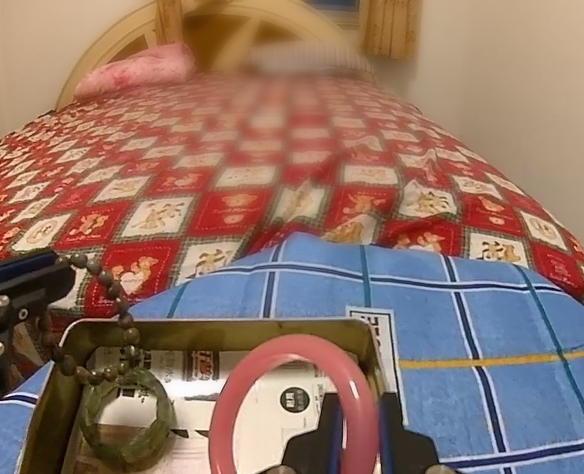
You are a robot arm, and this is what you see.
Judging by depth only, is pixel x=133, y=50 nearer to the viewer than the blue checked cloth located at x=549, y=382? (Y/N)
N
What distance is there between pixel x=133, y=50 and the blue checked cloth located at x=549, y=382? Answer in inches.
91.7 inches
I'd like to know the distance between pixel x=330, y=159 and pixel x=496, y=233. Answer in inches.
9.9 inches
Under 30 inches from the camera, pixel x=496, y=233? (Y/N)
Y
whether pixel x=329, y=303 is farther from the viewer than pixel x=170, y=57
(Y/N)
N
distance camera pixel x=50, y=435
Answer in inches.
6.3 inches
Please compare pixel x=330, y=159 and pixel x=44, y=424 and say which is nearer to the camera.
Pixel x=44, y=424
